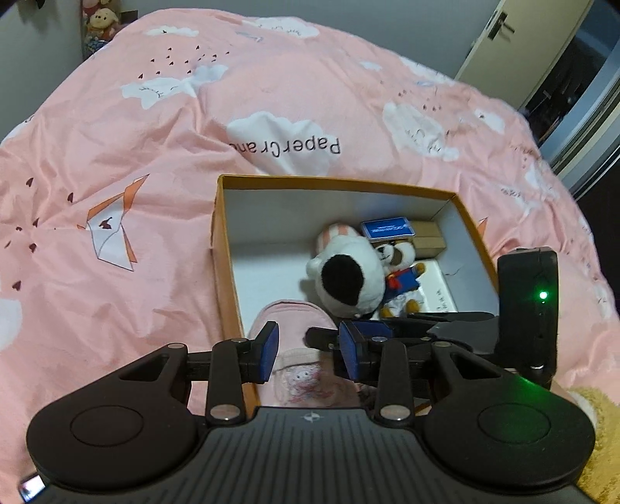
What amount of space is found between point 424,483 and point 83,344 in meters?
0.26

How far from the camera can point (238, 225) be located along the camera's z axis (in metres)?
0.29

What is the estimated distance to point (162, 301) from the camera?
239 mm

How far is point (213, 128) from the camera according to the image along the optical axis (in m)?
0.37

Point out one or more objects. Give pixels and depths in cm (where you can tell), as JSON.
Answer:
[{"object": "pink pouch", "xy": [294, 322], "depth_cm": 24.4}, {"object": "box", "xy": [222, 271]}, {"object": "pink bedcover", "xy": [154, 155], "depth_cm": 34.0}]

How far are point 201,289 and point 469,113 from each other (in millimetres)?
999

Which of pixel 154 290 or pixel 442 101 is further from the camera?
pixel 442 101

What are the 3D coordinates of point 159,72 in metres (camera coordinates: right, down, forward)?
(-0.329, -0.405, 0.465)

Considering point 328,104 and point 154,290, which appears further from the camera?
point 328,104

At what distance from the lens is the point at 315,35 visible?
2.425ft

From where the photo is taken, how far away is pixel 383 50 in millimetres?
842

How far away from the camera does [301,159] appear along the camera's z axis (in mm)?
402

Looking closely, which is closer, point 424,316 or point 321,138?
point 424,316

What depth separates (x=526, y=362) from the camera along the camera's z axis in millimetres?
122

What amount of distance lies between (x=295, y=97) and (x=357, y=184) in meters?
0.22

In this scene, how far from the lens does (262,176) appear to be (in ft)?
0.79

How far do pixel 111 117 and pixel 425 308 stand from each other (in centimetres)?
52.7

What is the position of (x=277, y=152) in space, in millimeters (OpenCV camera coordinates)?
(-49, -153, 393)
